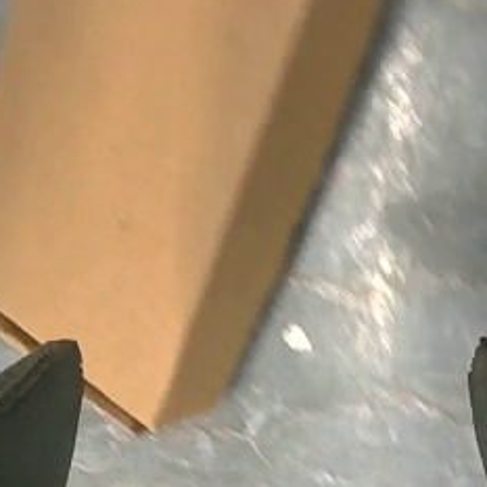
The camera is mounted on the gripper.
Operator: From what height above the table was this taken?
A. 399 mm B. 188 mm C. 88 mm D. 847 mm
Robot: B.
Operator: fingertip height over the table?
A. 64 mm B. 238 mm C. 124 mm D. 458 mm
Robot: A.
